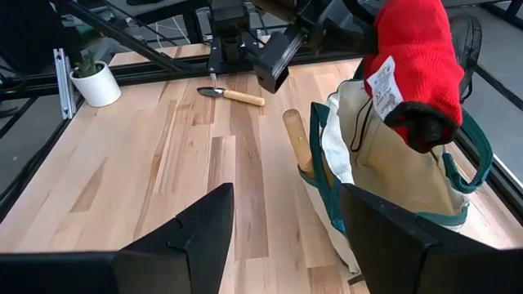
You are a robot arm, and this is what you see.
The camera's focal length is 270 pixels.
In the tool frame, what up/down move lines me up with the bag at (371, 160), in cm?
9.8 cm down.
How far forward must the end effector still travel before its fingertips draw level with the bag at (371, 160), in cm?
25.8 cm.
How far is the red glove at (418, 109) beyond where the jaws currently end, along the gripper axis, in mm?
83 mm.
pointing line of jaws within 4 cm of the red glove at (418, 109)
No.
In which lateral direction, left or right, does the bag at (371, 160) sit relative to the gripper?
Right.
